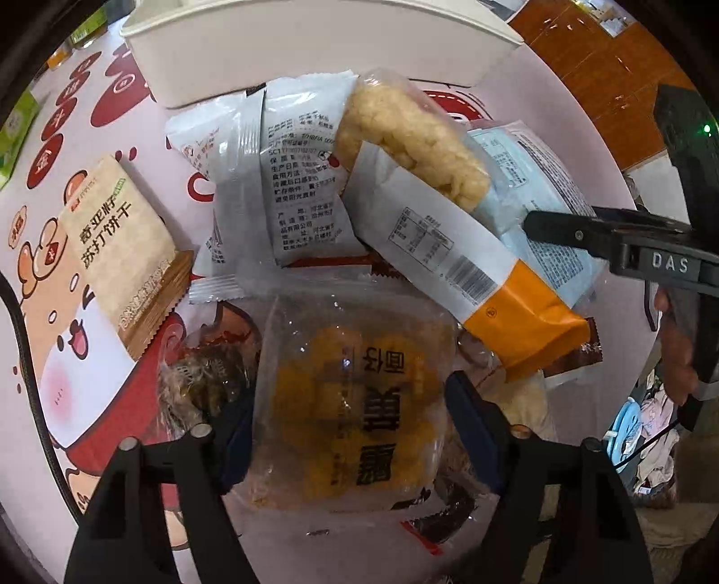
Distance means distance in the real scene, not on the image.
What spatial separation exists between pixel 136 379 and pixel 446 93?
32.6cm

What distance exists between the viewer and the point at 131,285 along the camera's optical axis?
0.341 ft

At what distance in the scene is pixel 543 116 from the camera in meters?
0.24

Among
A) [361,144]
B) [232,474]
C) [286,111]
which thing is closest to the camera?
[232,474]

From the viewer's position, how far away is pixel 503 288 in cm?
10.4

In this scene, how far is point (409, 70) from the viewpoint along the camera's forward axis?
0.17 metres

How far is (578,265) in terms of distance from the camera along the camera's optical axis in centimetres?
12.8

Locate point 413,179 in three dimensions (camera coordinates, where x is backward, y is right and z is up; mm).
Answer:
(-110, 24, 55)

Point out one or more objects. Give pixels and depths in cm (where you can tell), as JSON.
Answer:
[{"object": "beige cracker packet", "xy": [122, 234]}, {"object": "puffed rice bar", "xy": [432, 180], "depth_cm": 11.2}, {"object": "yellow cake", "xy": [355, 404], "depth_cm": 9.3}]

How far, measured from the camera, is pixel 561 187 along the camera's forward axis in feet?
0.46

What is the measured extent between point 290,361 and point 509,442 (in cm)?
7.5

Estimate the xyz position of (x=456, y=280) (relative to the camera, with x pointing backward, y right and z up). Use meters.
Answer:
(-0.110, 0.041, 0.010)

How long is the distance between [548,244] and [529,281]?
4.8cm

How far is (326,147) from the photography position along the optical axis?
0.09 meters

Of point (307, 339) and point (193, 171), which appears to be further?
point (193, 171)

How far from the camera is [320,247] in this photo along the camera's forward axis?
0.340ft

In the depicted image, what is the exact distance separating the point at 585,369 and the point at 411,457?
15.8cm

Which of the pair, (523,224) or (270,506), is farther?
(523,224)
